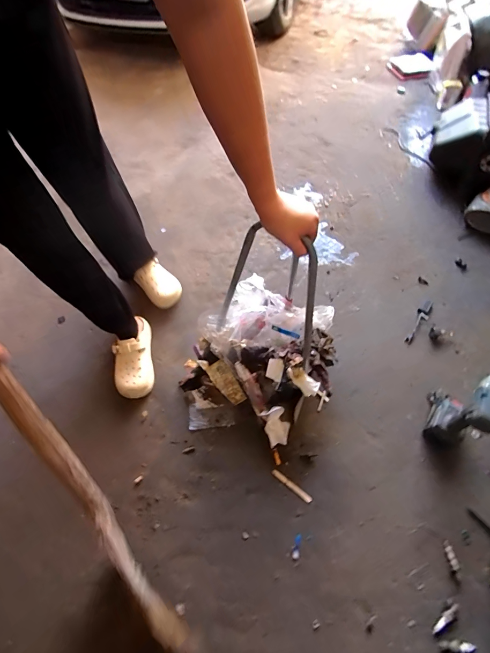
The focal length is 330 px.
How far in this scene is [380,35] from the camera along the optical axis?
2089 millimetres

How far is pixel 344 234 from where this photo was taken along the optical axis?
120.6cm

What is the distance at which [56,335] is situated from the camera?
103.3 centimetres

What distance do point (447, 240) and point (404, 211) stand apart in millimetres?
187

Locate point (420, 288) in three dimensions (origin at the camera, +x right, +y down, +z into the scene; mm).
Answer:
(568, -122, 1064)

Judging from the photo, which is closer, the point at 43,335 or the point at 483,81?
the point at 43,335

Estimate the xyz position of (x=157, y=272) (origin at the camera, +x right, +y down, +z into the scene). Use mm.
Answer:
(-280, -174, 1051)

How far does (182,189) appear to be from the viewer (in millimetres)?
1322

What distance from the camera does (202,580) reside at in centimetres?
72.0

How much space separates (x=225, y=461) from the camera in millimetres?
825

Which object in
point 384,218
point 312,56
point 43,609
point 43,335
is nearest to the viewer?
point 43,609

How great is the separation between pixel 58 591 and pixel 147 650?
24.0 cm

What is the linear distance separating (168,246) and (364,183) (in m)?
0.822

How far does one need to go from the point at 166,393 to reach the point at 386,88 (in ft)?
6.026

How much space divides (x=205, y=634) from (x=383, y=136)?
181.5 cm

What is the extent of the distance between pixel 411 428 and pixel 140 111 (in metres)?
1.956

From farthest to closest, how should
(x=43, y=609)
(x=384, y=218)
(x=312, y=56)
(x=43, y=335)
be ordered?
(x=312, y=56)
(x=384, y=218)
(x=43, y=335)
(x=43, y=609)

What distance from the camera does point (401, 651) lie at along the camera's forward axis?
0.653 m

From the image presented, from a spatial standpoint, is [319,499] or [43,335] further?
[43,335]

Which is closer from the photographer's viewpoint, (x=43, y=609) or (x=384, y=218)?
(x=43, y=609)

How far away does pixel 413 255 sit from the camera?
112.0 centimetres

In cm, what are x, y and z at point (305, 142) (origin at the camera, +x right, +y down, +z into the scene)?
(26.7, -81.5, 145.7)

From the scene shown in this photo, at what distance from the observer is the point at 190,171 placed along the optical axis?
1388 mm
